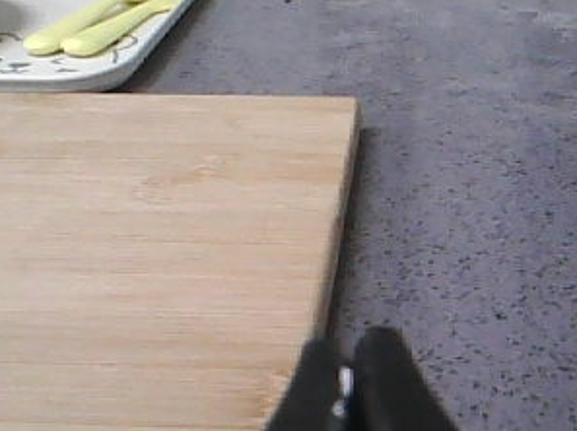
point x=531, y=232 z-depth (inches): 13
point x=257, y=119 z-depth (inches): 16
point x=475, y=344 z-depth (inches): 11
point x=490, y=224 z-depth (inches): 14
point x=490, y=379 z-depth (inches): 10
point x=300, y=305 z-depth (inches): 11
